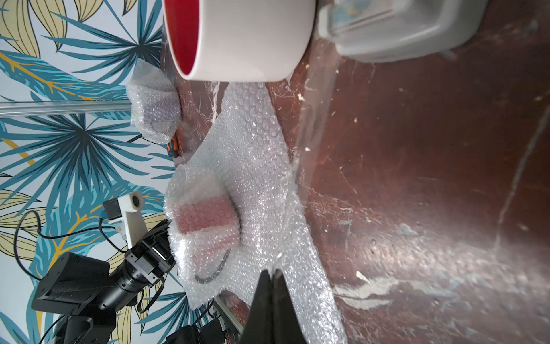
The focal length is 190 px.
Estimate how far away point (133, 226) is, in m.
0.326
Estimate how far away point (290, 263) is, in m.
0.217
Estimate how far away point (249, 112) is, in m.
0.226
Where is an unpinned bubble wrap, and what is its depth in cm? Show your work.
Position in the image: (151, 91)
Edges: (148, 63), (159, 143)
Size in pixels = sqrt((159 - 148)^2 + (143 - 63)^2) = 81 px
Physical size: about 20.1 cm
Depth = focal length * physical size / size in pixels = 190 * 20.1 / 81 = 47.1 cm
